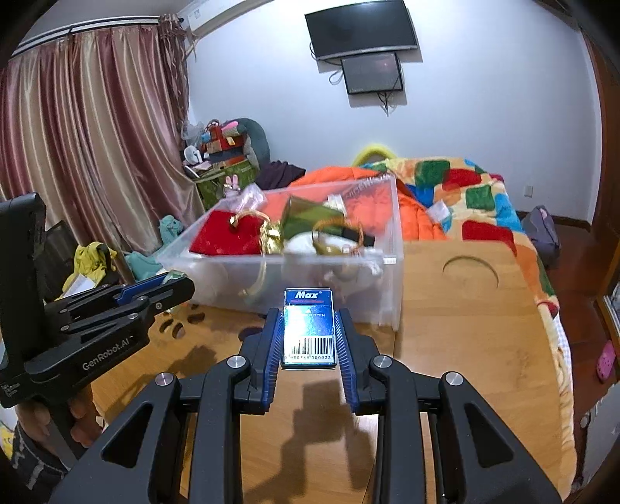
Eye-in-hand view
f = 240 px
[request] Is the point at (463, 89) nearer the camera than the point at (197, 209) is?
[reply] Yes.
[request] Where in the image can you see a blue Max staple box? (Use skip if it's out of view.)
[reply] (309, 330)
